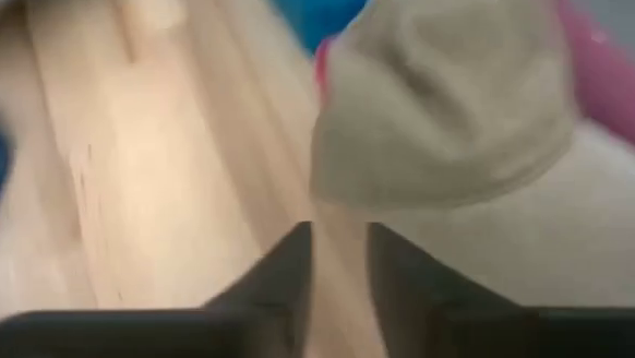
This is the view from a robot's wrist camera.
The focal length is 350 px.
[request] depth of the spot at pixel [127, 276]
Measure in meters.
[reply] 0.249
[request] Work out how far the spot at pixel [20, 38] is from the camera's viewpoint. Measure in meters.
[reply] 0.309
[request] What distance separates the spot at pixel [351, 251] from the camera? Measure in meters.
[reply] 0.269
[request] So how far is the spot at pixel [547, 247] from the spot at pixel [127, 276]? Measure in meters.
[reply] 0.254
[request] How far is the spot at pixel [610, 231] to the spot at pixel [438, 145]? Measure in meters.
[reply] 0.072
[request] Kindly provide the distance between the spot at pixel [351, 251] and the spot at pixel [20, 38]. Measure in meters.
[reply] 0.347
